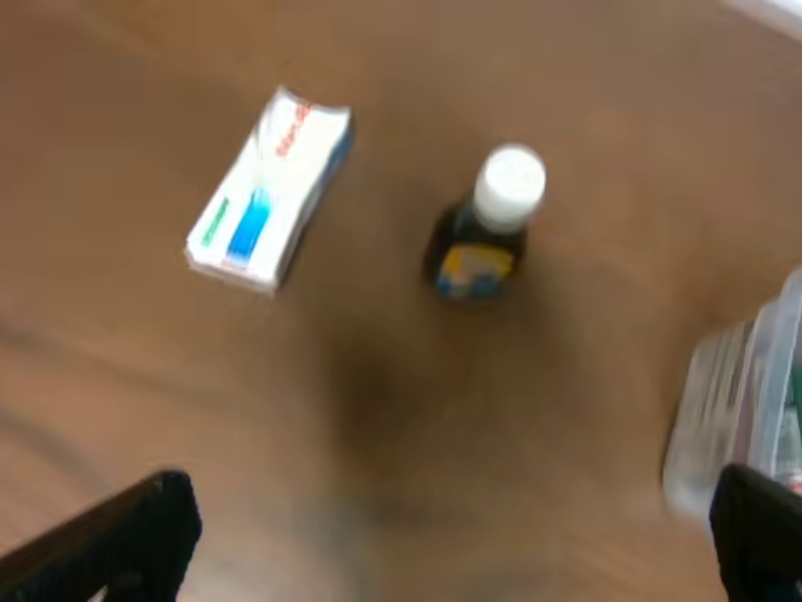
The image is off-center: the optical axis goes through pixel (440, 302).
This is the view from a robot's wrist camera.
What is the position of the bottle relative to the gripper's fingertip point, as x, y, z in cm with camera axes x right, y down, z forward?
1.8, -6.2, 18.6
